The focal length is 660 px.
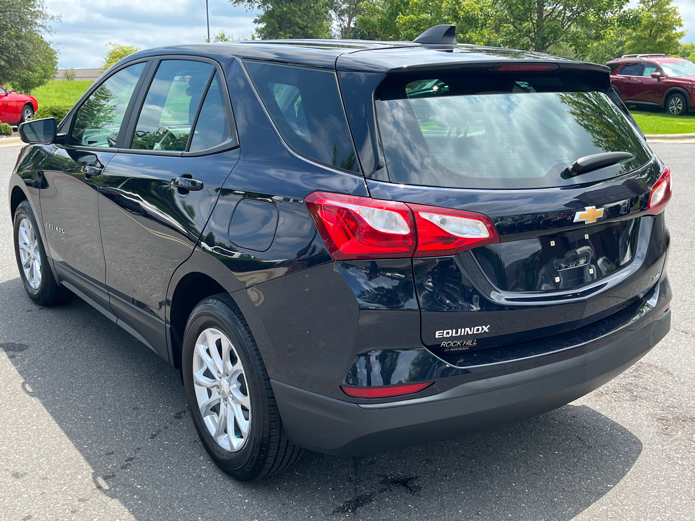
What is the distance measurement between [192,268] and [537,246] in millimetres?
1441

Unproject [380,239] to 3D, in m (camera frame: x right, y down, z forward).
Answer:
(0.11, -0.07, 2.13)

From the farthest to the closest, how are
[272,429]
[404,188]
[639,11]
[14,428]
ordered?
[639,11] > [14,428] > [272,429] > [404,188]

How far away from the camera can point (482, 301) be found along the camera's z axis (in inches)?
87.5

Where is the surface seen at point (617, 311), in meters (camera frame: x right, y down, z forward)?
(1.08, 0.20, 2.65)

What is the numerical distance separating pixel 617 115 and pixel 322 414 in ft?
5.94

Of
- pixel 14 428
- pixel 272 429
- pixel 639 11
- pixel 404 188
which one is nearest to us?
pixel 404 188

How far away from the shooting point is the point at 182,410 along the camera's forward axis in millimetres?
3465

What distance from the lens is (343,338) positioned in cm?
221

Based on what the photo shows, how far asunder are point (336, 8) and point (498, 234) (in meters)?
75.4

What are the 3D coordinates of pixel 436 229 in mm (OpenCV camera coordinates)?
(287, -100, 2137)

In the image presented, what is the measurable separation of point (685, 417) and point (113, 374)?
3107mm

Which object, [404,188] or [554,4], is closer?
[404,188]

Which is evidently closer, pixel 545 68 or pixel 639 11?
pixel 545 68

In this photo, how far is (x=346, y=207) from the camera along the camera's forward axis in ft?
7.16

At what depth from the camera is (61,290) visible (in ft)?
15.9

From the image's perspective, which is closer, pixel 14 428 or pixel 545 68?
pixel 545 68

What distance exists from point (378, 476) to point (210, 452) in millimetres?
752

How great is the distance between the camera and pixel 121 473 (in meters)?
2.87

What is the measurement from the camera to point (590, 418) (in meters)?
3.33

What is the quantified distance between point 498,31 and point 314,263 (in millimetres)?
28348

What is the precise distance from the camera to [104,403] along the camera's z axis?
3520mm

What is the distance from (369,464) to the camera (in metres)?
2.96
